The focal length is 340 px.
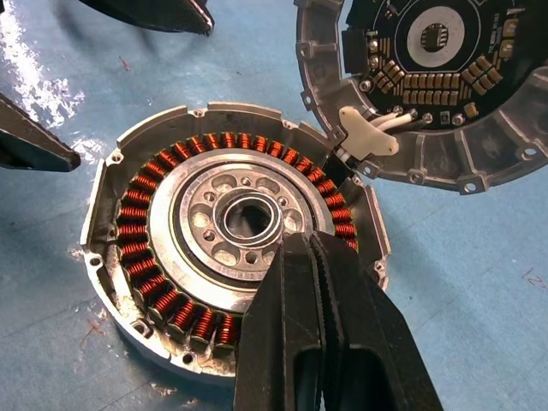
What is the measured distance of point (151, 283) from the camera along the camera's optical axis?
0.316 ft

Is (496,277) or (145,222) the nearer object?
(145,222)

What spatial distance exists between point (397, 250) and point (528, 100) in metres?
0.08

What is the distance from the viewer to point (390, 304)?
0.224ft

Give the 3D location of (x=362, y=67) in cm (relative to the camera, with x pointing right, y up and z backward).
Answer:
(3.2, 4.8, -11.8)

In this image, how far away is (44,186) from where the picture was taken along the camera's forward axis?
5.35 inches

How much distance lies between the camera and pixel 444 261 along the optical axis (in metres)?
0.16

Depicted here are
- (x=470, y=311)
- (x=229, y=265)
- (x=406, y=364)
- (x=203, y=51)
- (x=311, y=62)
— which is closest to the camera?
(x=406, y=364)

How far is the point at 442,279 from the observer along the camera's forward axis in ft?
0.51

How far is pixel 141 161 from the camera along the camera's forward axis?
0.396ft

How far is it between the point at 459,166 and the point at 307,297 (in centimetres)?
7.3

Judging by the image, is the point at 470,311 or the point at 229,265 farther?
the point at 470,311

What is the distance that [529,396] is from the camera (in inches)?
5.36

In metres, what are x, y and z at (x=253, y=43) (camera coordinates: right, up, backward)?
(-0.010, 0.102, -0.216)

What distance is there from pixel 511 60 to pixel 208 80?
0.14m

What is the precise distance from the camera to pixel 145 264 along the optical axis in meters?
0.10

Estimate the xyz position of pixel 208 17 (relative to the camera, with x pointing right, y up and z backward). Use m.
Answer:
(-0.027, 0.083, -0.150)

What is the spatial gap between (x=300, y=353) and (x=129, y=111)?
0.483ft

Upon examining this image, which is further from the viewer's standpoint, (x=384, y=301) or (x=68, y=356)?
(x=68, y=356)

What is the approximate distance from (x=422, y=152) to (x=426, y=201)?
71mm

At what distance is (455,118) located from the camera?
0.347 ft

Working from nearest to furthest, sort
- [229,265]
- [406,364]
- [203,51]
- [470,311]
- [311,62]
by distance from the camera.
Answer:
[406,364] < [229,265] < [311,62] < [470,311] < [203,51]

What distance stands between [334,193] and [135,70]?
0.414ft
